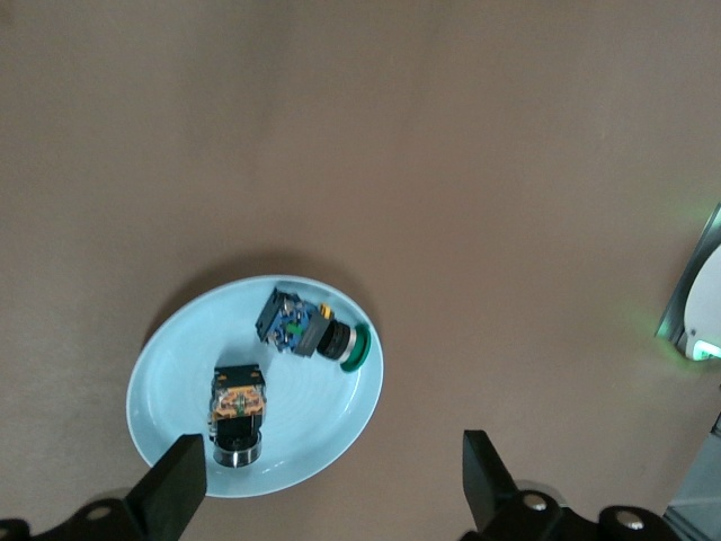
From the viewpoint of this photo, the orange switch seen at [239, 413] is 11.9 inches away.
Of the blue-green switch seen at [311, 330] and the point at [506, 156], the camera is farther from the point at [506, 156].
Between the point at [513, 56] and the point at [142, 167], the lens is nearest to the point at [142, 167].
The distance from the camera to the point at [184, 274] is 11.3 inches.
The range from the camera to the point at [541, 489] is 20.9 inches.
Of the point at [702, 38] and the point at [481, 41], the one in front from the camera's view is the point at [481, 41].
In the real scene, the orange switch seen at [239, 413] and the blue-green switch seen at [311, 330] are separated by 3.0 inches, point to point.
